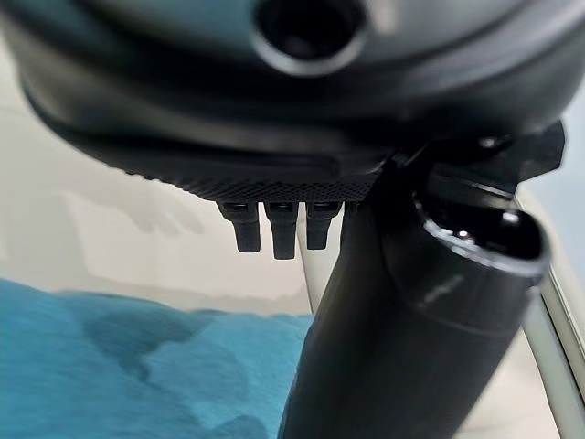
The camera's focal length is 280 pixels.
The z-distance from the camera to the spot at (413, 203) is 2.3in.
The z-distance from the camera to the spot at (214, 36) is 1.6in.
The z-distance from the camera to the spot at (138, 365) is 5.4in.
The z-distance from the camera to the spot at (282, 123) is 2.0in.
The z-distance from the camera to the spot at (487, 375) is 2.5in.
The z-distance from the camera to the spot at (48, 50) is 1.7in.
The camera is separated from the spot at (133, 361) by 5.4in.
